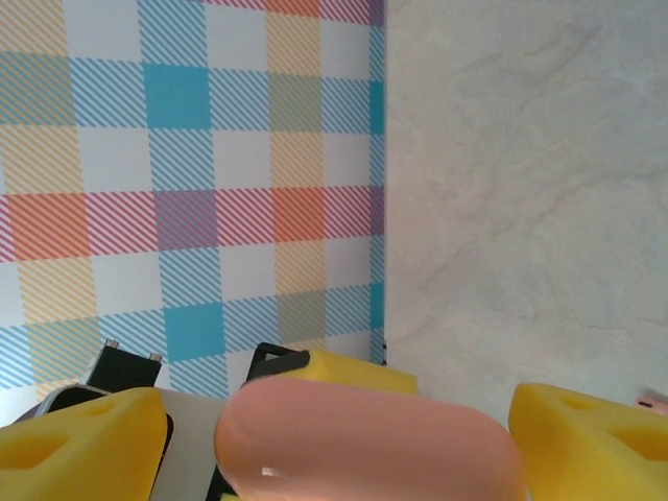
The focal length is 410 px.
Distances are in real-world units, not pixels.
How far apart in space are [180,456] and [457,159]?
0.43 meters

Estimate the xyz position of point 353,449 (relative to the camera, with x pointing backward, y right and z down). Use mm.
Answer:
(-71, 4, 34)

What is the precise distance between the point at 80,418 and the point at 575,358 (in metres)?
0.39

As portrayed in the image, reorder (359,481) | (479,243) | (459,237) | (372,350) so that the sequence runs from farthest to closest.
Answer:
(372,350), (459,237), (479,243), (359,481)

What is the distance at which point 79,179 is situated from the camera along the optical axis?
21.54 inches

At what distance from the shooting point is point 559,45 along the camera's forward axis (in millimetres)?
346

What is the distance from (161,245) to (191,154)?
140 mm

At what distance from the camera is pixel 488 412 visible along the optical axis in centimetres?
46.2

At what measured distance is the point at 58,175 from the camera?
21.16 inches

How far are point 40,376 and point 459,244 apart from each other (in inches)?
23.14

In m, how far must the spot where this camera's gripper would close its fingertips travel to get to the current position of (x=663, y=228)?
0.31

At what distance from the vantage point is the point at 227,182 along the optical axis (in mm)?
620

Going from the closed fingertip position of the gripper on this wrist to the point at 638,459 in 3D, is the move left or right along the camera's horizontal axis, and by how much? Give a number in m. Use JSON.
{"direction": "right", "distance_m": 0.044}

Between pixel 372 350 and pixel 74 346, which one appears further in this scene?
pixel 372 350

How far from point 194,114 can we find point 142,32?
0.396 ft

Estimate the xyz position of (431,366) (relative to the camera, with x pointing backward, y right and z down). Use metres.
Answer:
(-0.558, 0.140, 0.157)

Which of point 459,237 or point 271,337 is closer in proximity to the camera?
point 459,237

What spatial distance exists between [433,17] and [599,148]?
282 millimetres

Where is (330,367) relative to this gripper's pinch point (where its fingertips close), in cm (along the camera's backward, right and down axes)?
(-2.2, -0.1, -0.3)

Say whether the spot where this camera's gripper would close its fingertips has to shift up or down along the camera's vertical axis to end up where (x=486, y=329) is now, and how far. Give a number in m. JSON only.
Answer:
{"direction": "down", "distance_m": 0.051}

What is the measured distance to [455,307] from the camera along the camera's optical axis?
19.81 inches

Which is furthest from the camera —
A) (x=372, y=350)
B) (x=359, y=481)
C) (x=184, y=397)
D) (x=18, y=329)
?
(x=372, y=350)

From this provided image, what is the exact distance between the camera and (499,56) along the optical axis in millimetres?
408

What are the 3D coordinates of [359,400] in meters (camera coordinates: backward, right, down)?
(-0.078, 0.006, 0.028)

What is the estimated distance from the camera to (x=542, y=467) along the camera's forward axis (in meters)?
0.08

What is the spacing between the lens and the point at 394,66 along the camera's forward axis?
586mm

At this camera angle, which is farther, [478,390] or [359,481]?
[478,390]
